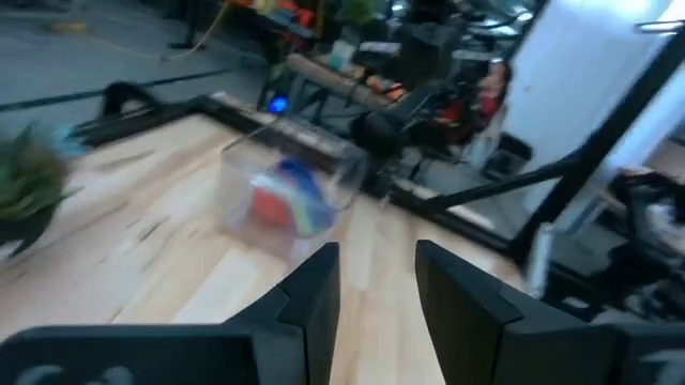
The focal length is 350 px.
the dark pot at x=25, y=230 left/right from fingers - 0.259 m left.
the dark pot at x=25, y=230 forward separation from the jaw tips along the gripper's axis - 0.143 m.
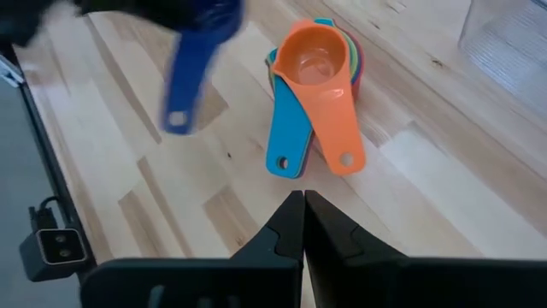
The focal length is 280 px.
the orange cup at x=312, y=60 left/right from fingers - 0.020 m right.
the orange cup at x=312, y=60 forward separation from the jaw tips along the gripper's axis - 0.171 m.
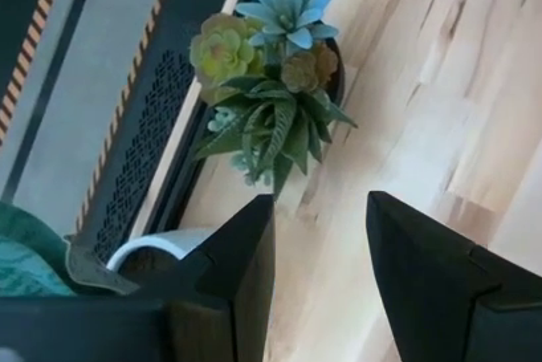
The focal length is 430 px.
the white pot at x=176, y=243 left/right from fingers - 0.083 m left.
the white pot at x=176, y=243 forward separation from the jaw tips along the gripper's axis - 0.162 m.
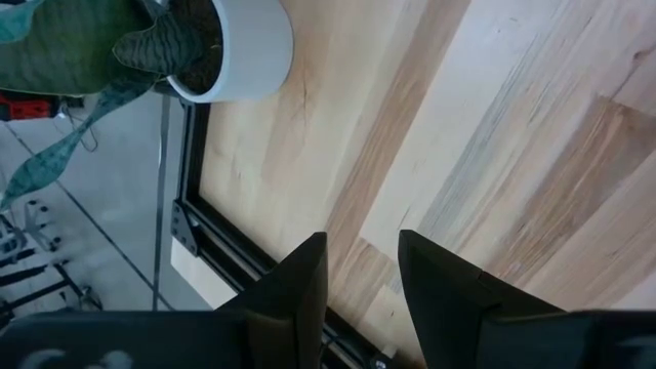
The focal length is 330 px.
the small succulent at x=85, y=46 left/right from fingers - 0.143 m left.
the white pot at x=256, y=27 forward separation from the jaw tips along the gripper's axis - 0.194 m.
